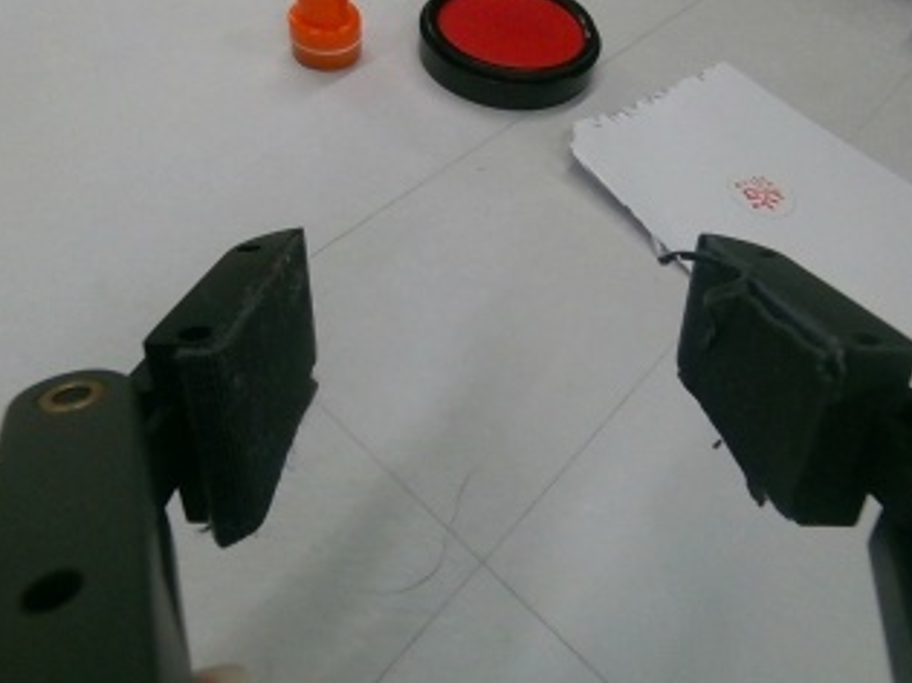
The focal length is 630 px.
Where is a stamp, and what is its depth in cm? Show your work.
Location: (325, 24)
Opposite edges: (290, 30), (360, 30)
Apparent span = 360 − 290 = 70 px
Real span ≈ 2.4 cm
Distance from the camera = focal length × real span / apparent span = 630 × 2.4 / 70 = 21.6 cm
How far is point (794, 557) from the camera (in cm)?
14.6
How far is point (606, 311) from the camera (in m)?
0.179
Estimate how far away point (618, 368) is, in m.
0.169
